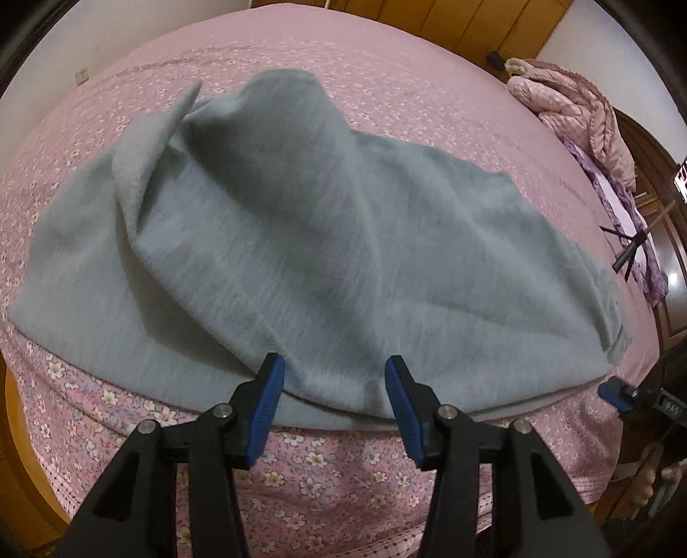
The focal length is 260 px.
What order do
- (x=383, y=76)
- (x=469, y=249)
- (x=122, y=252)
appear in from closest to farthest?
(x=122, y=252) → (x=469, y=249) → (x=383, y=76)

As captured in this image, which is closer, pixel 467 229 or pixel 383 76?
pixel 467 229

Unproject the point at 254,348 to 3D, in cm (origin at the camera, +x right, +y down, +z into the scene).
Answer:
(-3.4, 2.3, 10.8)

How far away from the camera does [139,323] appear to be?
0.336ft

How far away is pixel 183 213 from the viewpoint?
0.111 m

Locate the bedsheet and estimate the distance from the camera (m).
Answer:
[322, 464], 0.106 m

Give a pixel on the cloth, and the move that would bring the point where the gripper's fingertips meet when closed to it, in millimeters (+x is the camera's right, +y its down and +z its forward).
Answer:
(322, 258), offset (-5, -51, -14)

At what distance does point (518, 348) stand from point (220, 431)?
0.178 metres

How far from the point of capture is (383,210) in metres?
0.144

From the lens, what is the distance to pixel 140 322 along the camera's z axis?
10.3cm

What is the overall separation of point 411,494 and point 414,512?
15 millimetres

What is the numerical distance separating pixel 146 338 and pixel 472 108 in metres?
0.503

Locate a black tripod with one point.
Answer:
[631,249]

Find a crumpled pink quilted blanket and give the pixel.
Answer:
[571,107]

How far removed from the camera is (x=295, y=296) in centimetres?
11.8

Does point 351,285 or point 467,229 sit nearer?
point 351,285

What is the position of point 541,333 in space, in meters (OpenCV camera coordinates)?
(0.160, 0.029, 0.156)

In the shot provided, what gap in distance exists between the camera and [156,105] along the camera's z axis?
14.2cm

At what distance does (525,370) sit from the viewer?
0.140 meters

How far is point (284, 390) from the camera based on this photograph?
112 millimetres

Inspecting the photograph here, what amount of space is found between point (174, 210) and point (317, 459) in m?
0.140
